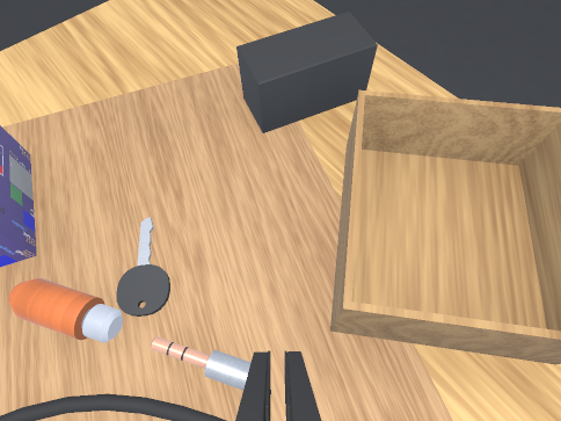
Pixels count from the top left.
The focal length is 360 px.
the box @ (x=305, y=70) distance to camera (cm): 21.0
the key @ (x=144, y=281) distance to camera (cm): 18.8
the plug @ (x=212, y=363) distance to camera (cm): 15.8
the tray @ (x=475, y=232) distance to camera (cm): 19.8
